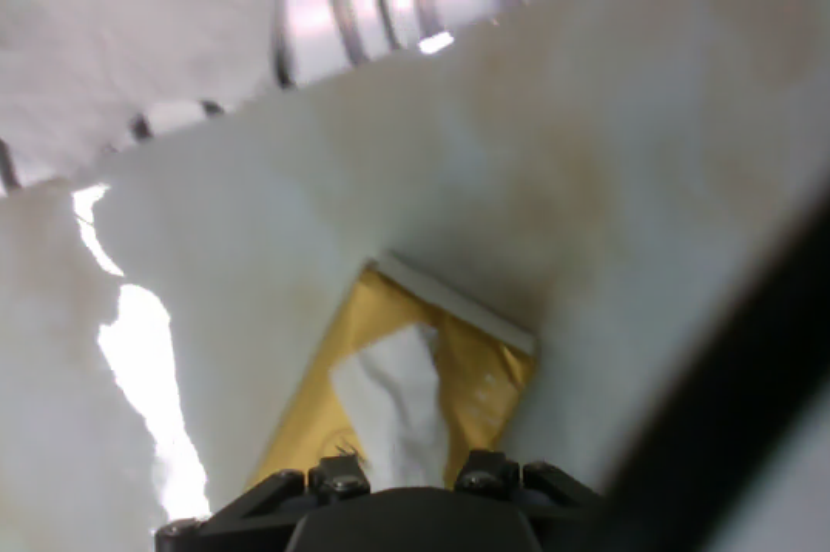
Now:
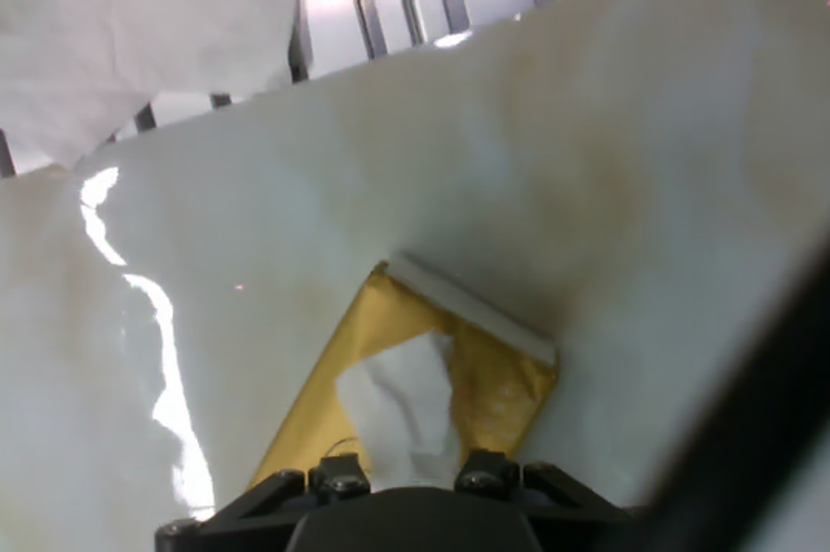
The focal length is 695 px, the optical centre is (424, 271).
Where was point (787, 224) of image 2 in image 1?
[752, 214]
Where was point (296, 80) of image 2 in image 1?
[284, 87]
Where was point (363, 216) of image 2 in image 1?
[351, 217]
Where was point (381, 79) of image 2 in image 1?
[364, 85]
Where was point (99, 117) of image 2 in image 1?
[96, 129]
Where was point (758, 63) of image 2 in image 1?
[720, 63]
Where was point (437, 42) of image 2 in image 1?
[416, 47]
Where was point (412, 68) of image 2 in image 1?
[393, 74]
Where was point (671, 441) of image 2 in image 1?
[649, 423]
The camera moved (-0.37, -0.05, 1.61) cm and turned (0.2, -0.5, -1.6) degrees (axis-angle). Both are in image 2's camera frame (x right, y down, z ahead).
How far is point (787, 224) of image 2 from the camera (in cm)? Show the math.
In image 1: (752, 214)
Lens distortion: small
With the camera's turn undone = (752, 214) rotated by (-0.2, 0.5, 1.6) degrees = (761, 226)
Parallax in x = 761 − 787 = -26 px
Pixels from centre = 761 − 424 = 337 px
Depth = (focal length × move right − pixels from centre × move ahead) / parallax = (695 × (-0.37) − 337 × 1.61) / (-26) = (-257.15 − 542.57) / (-26) = -799.72 / (-26) = 30.8 cm
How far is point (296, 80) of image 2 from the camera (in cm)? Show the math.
In image 1: (284, 87)
Lens distortion: small
With the camera's turn undone = (284, 87) rotated by (-0.2, 0.5, 1.6) degrees = (296, 86)
Parallax in y = 86 − 80 = 6 px, too small to triangulate
Depth ≈ 33.2 cm
